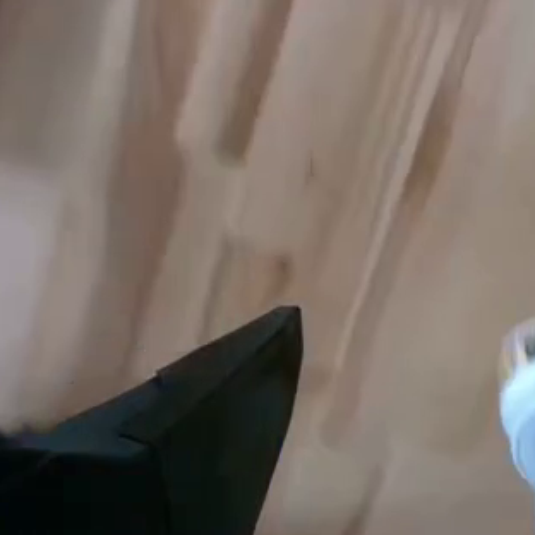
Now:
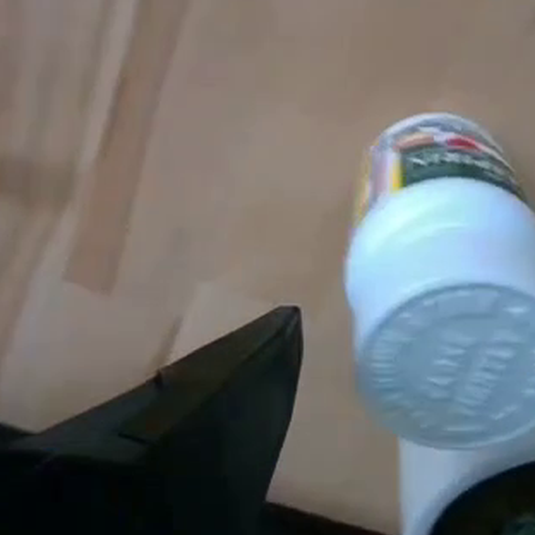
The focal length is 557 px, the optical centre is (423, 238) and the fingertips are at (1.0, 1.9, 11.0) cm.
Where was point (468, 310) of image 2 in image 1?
out of view
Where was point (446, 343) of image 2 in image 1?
out of view
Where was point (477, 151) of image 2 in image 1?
out of view
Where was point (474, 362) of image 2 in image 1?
out of view
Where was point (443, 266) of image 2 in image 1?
out of view
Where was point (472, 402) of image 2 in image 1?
out of view
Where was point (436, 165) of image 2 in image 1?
out of view
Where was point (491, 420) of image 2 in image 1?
out of view
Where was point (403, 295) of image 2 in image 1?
[533, 413]
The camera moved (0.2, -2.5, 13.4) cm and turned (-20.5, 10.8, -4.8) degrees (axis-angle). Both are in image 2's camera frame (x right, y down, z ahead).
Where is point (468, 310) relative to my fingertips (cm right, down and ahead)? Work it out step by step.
Match in image 1: out of view, so can't triangulate
Estimated depth ≈ 12.1 cm
Right of the camera = (x - centre x) × depth / focal length = (468 - 423) × 12.1 / 557 = 1.0 cm
Down from the camera = (y - centre y) × depth / focal length = (310 - 238) × 12.1 / 557 = 1.6 cm
Offset = (right, down, depth) - fingertips = (1.0, 1.6, 12.1) - (1.0, 1.9, 11.0) = (0.0, -0.3, 1.1) cm
Between the fingers? maybe
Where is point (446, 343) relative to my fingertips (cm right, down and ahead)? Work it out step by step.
Match in image 1: out of view, so can't triangulate
Estimated depth ≈ 12.5 cm
Right of the camera = (x - centre x) × depth / focal length = (446 - 423) × 12.5 / 557 = 0.5 cm
Down from the camera = (y - centre y) × depth / focal length = (343 - 238) × 12.5 / 557 = 2.4 cm
Offset = (right, down, depth) - fingertips = (0.5, 2.4, 12.5) - (1.0, 1.9, 11.0) = (-0.5, 0.5, 1.5) cm
Between the fingers? maybe
